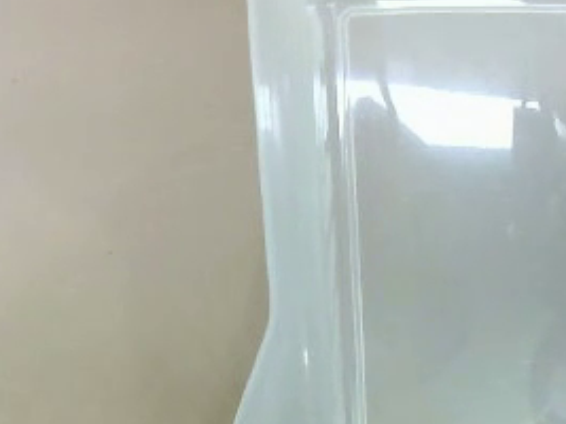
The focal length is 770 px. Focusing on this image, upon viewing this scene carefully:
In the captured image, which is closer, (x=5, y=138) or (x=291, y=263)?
(x=291, y=263)

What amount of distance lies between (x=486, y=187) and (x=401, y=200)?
0.022 meters

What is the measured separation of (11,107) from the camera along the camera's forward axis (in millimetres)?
199

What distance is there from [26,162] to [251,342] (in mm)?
79

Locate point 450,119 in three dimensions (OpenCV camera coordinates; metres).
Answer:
(0.041, -0.023, 0.184)

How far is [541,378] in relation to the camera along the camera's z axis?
0.195 m

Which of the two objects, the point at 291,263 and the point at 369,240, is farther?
the point at 369,240

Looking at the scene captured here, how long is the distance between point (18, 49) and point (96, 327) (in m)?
0.079

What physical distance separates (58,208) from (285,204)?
0.118 m

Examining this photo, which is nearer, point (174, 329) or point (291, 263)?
point (291, 263)

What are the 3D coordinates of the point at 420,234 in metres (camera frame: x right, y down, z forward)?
(0.034, 0.005, 0.189)

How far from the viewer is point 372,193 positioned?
18.8 cm

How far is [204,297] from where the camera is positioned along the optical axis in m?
0.203

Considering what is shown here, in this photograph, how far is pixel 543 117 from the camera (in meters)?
0.183

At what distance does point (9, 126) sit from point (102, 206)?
35 mm

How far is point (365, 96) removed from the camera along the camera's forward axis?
183 millimetres

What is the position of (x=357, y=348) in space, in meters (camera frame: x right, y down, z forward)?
(0.019, 0.034, 0.191)

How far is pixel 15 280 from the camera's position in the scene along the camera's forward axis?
208 mm

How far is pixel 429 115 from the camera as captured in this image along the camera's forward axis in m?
0.184

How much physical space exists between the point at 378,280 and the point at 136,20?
0.090m

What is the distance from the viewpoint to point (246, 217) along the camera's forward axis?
7.78 inches
